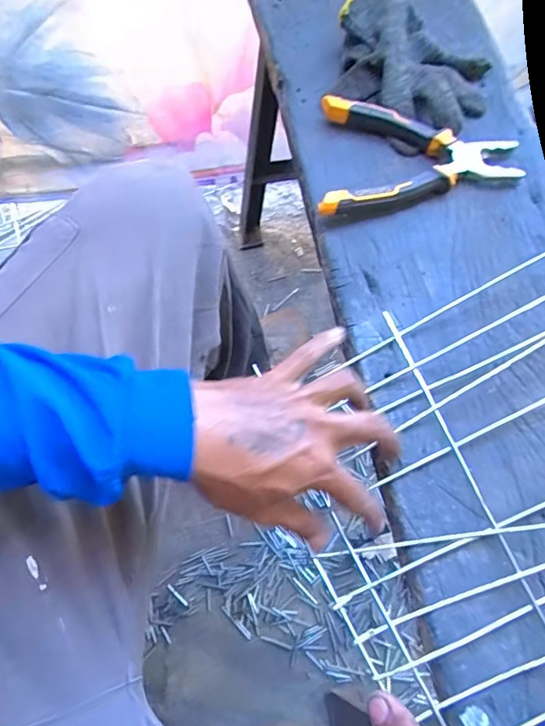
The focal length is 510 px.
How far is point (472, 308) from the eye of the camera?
0.438m

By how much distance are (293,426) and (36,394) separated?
0.457ft

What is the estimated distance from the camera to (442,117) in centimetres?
49.0

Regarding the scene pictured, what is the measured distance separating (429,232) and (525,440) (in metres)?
0.198

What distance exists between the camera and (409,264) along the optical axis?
0.449 meters

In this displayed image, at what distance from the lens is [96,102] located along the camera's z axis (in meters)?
0.803

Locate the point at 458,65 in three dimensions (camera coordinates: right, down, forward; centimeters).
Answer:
(18.8, -30.2, 51.9)

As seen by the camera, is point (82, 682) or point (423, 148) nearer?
point (82, 682)

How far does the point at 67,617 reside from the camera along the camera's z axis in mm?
317

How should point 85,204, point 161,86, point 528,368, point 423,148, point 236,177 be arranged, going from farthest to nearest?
point 236,177 > point 161,86 > point 423,148 > point 528,368 > point 85,204

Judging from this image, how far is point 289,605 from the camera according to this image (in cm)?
71.0

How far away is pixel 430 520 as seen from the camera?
369 mm

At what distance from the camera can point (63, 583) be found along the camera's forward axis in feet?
1.060

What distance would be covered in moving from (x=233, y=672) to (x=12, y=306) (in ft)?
1.913

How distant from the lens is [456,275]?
1.468ft

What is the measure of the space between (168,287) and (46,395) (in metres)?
0.132

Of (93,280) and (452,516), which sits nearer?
(93,280)

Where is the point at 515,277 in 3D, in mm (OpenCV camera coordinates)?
(210, -74, 443)

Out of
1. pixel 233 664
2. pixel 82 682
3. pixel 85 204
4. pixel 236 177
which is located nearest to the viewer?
pixel 82 682

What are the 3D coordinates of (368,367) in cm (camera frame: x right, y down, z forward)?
(7.8, 0.3, 41.3)

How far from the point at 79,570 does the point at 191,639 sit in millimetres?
442

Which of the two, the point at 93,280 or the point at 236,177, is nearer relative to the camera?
the point at 93,280

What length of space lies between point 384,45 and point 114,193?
1.020 ft
